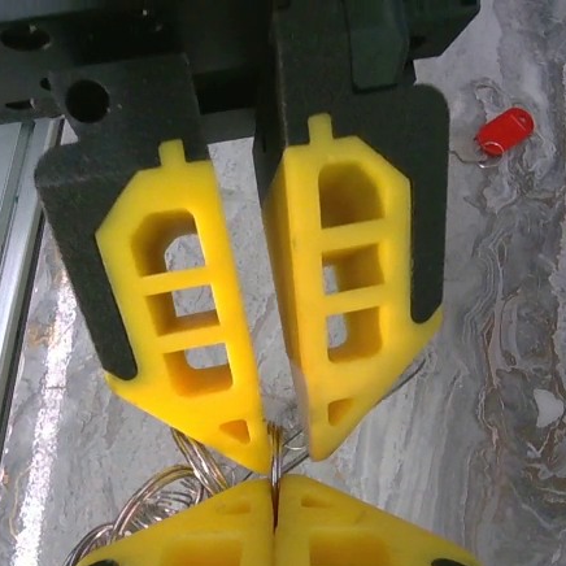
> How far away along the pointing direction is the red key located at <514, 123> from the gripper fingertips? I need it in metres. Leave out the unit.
0.285
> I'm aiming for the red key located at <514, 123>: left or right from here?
right
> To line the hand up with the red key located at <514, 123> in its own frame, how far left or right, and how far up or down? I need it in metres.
right by 0.163, then up by 0.043
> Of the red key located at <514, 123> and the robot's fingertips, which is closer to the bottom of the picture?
the robot's fingertips
